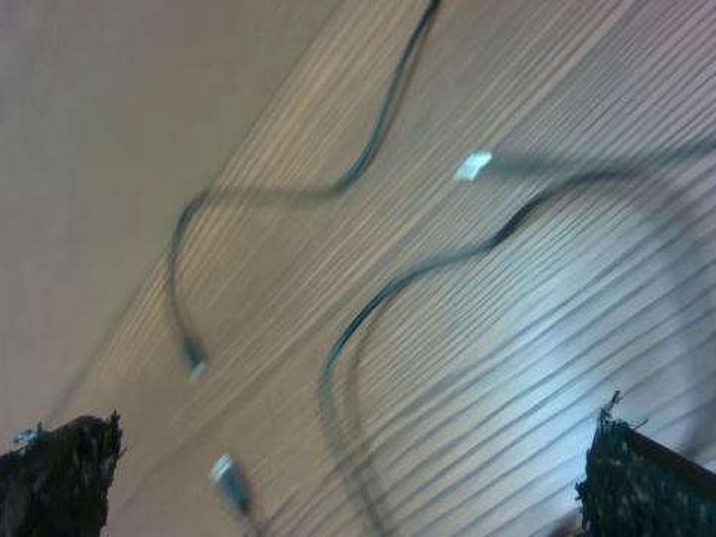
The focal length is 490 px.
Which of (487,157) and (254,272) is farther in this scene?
(254,272)

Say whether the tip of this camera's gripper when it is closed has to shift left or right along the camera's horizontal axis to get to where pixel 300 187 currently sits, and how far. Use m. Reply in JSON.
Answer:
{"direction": "left", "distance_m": 0.043}

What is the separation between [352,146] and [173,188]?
17.8 cm

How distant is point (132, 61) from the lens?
31.7 cm

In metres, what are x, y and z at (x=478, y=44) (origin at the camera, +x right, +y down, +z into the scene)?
(0.071, -0.133, 0.284)

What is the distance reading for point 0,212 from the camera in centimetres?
35.3

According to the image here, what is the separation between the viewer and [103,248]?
432mm

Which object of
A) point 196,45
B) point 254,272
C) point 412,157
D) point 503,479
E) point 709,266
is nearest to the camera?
point 709,266

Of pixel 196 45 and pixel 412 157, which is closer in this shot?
pixel 412 157

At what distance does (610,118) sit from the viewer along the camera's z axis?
0.239m

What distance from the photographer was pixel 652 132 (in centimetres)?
22.8

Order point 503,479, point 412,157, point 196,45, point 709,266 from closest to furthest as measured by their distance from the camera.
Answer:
point 709,266
point 503,479
point 412,157
point 196,45

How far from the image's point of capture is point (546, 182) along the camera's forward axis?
0.839 ft

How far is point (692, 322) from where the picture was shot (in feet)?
0.703

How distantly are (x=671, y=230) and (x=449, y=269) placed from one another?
0.113 meters

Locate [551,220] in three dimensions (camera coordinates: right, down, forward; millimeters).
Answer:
(101, -25, 254)

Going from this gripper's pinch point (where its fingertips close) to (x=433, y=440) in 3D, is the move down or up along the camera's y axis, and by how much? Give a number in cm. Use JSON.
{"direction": "down", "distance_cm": 6.7}

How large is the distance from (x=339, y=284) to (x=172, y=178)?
18.4 cm

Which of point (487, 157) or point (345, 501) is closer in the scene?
point (487, 157)

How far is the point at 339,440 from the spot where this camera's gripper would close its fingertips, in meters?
0.248

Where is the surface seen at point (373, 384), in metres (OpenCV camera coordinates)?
(0.010, 0.075, 0.314)

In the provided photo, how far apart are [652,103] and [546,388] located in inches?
5.84

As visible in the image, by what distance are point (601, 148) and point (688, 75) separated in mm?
46

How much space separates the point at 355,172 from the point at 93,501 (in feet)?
0.895

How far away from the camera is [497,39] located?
277mm

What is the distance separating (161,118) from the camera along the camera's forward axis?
0.360 m

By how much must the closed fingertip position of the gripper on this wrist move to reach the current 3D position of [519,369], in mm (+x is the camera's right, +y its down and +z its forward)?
(87, 19, 164)
